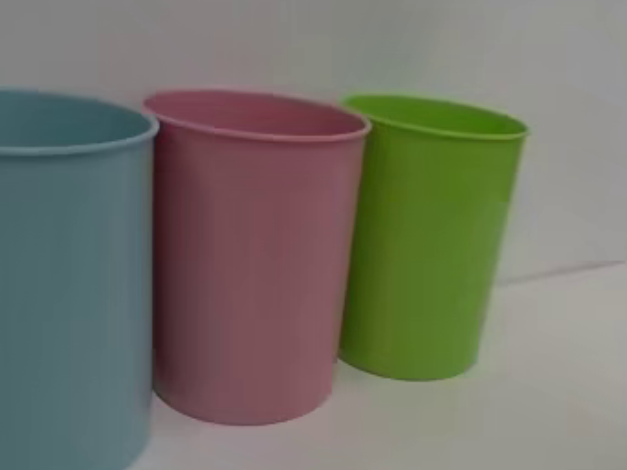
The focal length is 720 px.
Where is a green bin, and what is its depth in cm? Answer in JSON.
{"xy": [433, 199], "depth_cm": 56.9}
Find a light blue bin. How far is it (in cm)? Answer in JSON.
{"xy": [63, 206], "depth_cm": 37.7}
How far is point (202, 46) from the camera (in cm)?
55.5
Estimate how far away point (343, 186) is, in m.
0.506
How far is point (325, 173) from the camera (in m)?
0.483
